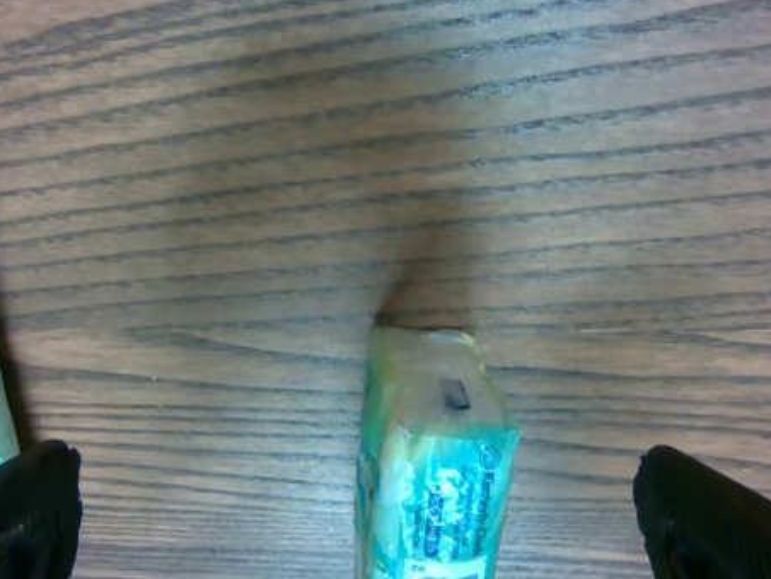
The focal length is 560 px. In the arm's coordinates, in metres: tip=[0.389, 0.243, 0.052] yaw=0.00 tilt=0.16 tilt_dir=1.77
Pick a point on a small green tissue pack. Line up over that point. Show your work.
Small green tissue pack: at (439, 427)
Where the gripper would land: (371, 466)
Error right in the image ≈ 0.012 m
Error up in the image ≈ 0.008 m
Image right, in the arm's axes = (cos(yaw), sin(yaw)) = (cos(0.00), sin(0.00)) = (1.000, 0.000)
Image up, in the arm's axes = (-sin(yaw), cos(yaw)) = (0.000, 1.000)
Move = error right × image right + error up × image up = 0.012 × (1.000, 0.000) + 0.008 × (0.000, 1.000) = (0.012, 0.008) m
New position = tip + move = (0.389, 0.243) + (0.012, 0.008) = (0.401, 0.251) m
Distance to move = √(0.012² + 0.008²) = 0.014 m
Lined up before moving (within 0.02 m)? 0.014 < 0.02, so yes
